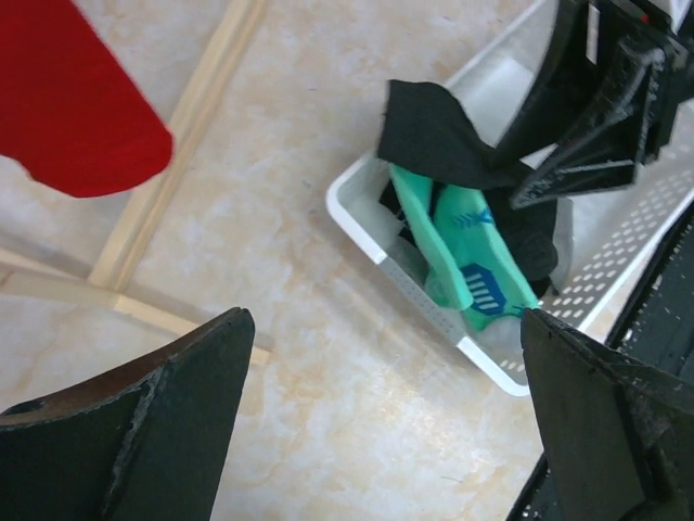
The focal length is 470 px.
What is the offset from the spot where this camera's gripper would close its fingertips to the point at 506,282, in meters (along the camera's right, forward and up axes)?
(0.103, 0.179, 0.003)

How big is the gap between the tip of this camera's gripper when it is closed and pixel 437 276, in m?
0.208

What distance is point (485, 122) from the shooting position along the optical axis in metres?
0.445

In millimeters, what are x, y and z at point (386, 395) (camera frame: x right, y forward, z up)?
(35, 401, -116)

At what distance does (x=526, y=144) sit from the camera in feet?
1.059

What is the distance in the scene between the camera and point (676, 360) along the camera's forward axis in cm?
42.2

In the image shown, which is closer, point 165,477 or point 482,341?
point 165,477

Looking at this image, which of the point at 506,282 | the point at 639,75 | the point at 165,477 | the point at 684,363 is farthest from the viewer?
the point at 684,363

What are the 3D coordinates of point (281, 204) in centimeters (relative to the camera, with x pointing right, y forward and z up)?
(-5.7, 41.9, 4.9)

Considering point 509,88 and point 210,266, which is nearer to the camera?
point 210,266

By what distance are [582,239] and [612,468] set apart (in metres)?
0.395

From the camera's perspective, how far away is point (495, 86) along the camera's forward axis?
45.2cm

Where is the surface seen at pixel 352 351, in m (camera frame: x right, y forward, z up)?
(0.006, 0.404, -0.078)

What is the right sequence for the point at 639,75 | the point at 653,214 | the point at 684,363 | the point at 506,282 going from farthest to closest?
the point at 684,363 → the point at 653,214 → the point at 506,282 → the point at 639,75

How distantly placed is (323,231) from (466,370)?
17.7cm

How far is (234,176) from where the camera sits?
1.376 ft

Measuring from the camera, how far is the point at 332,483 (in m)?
0.387

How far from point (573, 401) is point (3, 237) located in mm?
443

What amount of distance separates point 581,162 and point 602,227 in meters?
0.180

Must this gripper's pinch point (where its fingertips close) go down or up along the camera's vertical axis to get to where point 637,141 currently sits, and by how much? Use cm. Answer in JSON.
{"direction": "up", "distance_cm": 9.0}

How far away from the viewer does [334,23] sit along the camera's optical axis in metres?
0.449

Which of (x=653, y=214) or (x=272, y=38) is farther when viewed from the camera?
(x=272, y=38)

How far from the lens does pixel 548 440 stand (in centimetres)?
12.0

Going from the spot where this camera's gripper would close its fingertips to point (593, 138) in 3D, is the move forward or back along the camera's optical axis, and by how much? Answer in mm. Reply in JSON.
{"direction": "forward", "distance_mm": 123}

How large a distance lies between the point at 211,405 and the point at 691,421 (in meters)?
0.100

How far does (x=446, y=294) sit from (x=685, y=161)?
268mm

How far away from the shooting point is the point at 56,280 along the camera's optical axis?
0.961 feet
